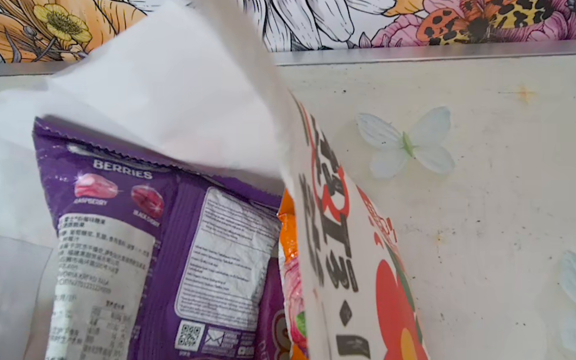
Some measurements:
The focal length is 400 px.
spatial distance the surface at column 117, row 340 to the surface at column 448, row 295	0.280 meters
depth reading for the surface at column 21, row 20	0.555 meters
the surface at column 141, row 333 vs the surface at column 505, row 48 nearer	the surface at column 141, row 333
the surface at column 448, row 295 distance from lens	0.340 meters
distant one of the surface at column 117, row 340, the surface at column 510, row 263	the surface at column 510, row 263
